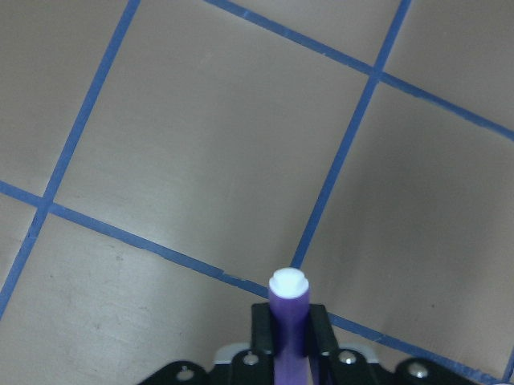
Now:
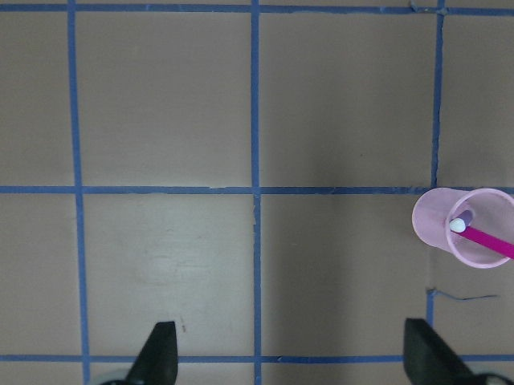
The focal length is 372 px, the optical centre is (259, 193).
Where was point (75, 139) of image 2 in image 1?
[72, 137]
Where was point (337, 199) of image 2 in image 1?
[382, 352]
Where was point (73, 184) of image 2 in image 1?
[41, 194]
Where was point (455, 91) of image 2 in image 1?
out of view
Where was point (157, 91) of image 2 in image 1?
[208, 122]
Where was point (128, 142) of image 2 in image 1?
[142, 169]
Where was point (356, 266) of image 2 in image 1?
out of view
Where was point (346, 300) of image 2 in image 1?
out of view
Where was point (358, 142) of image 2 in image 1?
[434, 288]
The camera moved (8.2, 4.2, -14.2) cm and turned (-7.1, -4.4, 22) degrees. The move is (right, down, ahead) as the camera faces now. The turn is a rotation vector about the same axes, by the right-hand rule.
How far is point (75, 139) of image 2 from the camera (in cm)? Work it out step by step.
Match in image 1: (72, 137)
Lens distortion: small
Corrected for the turn = (72, 137) rotated by (7.1, 4.4, -22) degrees = (88, 161)
Disparity in y = 161 - 139 = 22 px
Pixels from centre = 161 - 193 = -32 px
Depth = (focal length * move down - pixels from centre * move ahead) / disparity = (372 * 4.2 - (-32) * (-14.2)) / 22 = (1562.4 - 454.4) / 22 = 1108 / 22 = 50.4 cm
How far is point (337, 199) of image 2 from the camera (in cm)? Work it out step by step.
Match in image 1: (382, 352)
Lens distortion: small
Corrected for the turn = (382, 352) rotated by (7.1, 4.4, -22) degrees = (451, 244)
Disparity in x = 451 - 337 = 114 px
Pixels from centre = 451 - 259 = 192 px
Depth = (focal length * move right - pixels from centre * move ahead) / disparity = (372 * 8.2 - 192 * (-14.2)) / 114 = (3050.4 - (-2726.4)) / 114 = 5776.8 / 114 = 50.7 cm
